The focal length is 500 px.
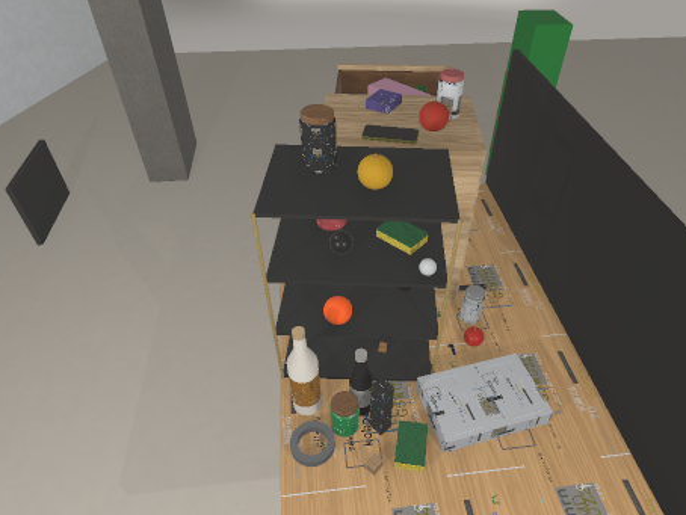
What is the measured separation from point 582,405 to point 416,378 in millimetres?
457

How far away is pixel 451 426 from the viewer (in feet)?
3.98

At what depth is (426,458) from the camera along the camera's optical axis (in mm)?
1208

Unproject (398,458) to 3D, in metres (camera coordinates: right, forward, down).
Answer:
(0.138, 1.175, 0.486)

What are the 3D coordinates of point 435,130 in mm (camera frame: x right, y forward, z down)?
(248, 1306, -330)

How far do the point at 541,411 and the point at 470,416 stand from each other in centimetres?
18.6

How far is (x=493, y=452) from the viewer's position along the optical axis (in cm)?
121.3

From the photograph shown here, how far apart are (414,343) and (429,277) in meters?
0.39

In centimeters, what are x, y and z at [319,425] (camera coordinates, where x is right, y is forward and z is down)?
(-5.5, 126.2, 43.1)

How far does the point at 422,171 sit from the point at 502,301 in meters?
0.67

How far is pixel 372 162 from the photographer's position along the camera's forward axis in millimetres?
1043

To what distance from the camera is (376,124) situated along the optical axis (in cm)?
136.0

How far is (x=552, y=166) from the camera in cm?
153.1

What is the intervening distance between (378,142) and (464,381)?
0.67 metres

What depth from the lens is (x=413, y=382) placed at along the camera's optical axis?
4.520ft

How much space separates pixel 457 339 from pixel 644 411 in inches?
20.79

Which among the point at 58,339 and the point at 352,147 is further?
the point at 58,339

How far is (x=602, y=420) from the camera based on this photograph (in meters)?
1.27

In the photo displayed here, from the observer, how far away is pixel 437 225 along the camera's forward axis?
50.84 inches
